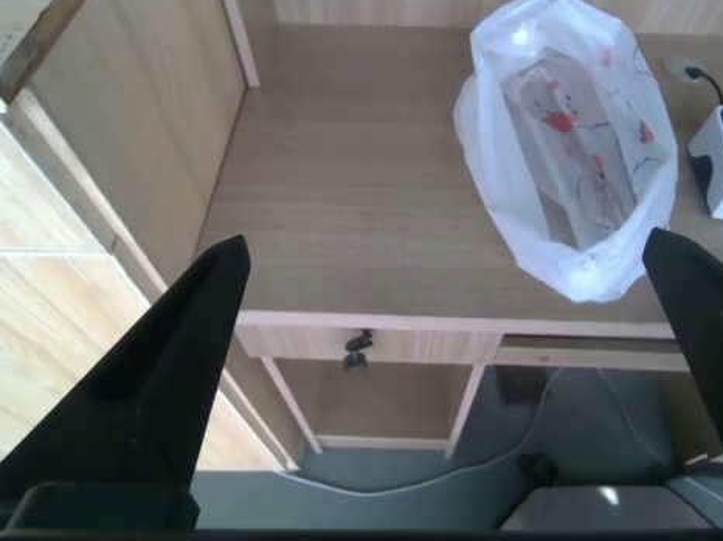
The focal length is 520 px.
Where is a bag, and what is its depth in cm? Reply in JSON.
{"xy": [563, 130], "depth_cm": 60.0}
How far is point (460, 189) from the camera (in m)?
0.568
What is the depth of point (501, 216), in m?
0.440
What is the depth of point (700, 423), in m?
1.021
